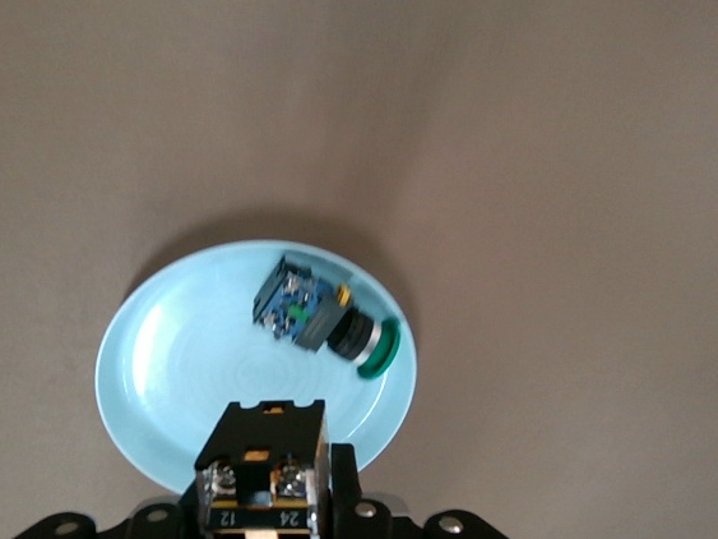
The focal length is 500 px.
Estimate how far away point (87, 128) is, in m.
0.236
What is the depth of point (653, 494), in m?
0.398
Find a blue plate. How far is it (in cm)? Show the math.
Position in the image: (184, 349)
Edge pixels: (96, 382), (412, 340)
Size in the image = √((412 - 96)² + (382 - 340)²) = 319 px
Physical size ≈ 17.9 cm
Distance from the camera = focal length × physical size / size in the image = 500 × 17.9 / 319 = 28.1 cm
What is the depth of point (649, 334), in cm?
32.8
